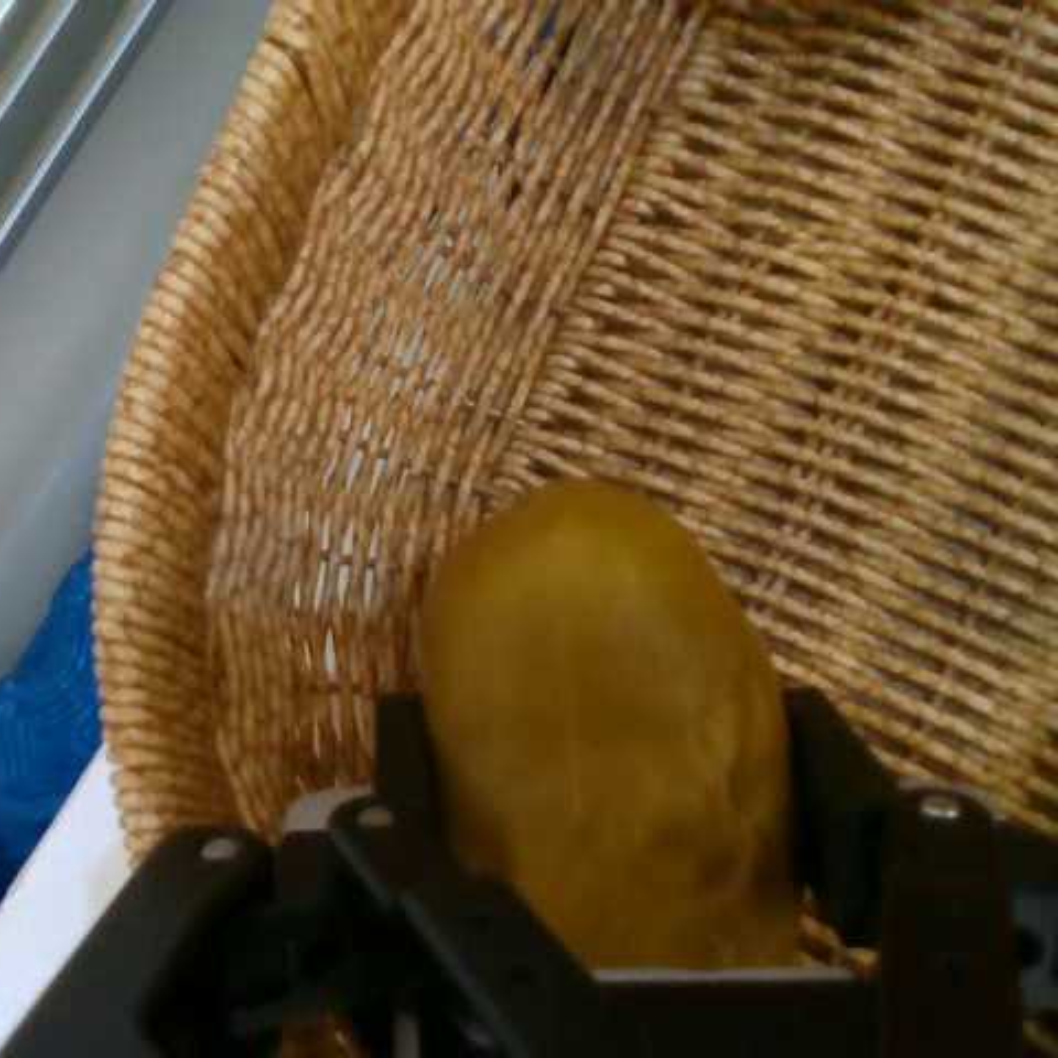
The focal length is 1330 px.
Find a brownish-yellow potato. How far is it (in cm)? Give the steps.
Pixel: (609, 715)
Edge pixels: (440, 757), (783, 708)
Size in the image = √((783 - 440)² + (757 - 708)²) = 346 px
Physical size ≈ 4.3 cm
Distance from the camera = focal length × physical size / size in the image = 1330 × 4.3 / 346 = 16.5 cm
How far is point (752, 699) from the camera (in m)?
0.164
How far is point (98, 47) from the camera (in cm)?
37.1
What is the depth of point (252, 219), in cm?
19.6
